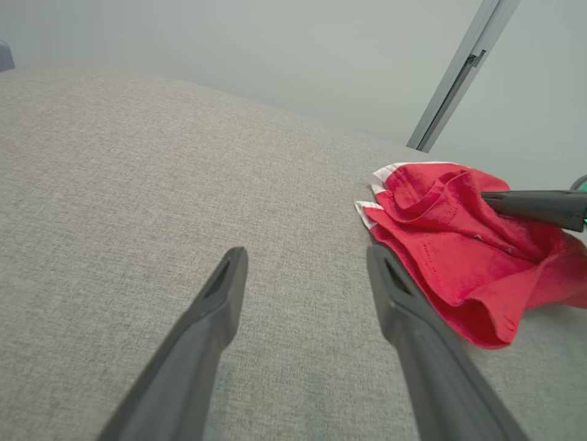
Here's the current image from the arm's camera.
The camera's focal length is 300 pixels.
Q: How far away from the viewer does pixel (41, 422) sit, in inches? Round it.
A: 5 in
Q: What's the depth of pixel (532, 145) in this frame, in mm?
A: 674 mm
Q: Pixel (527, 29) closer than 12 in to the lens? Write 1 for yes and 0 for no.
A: 0
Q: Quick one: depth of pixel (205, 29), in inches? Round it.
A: 24 in
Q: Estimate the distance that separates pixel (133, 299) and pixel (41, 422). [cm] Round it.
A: 6 cm
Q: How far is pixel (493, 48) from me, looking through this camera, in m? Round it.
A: 0.57 m
